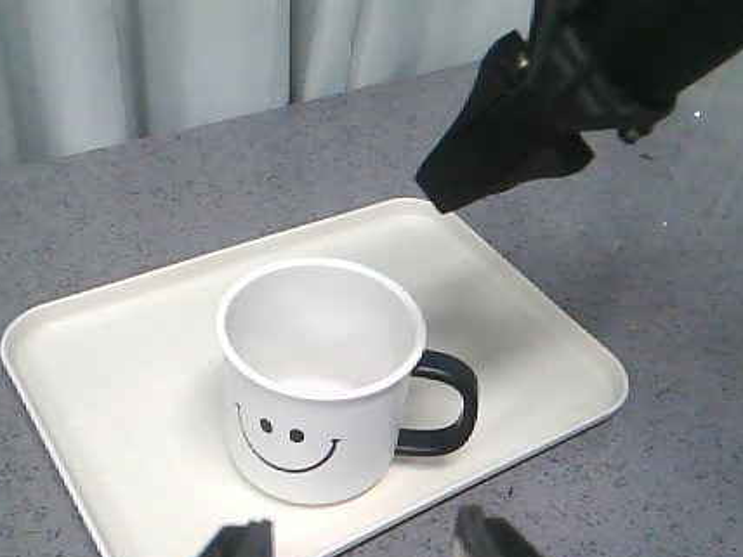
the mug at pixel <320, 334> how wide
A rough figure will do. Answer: 11 cm
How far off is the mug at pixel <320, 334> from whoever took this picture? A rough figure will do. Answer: 44 cm
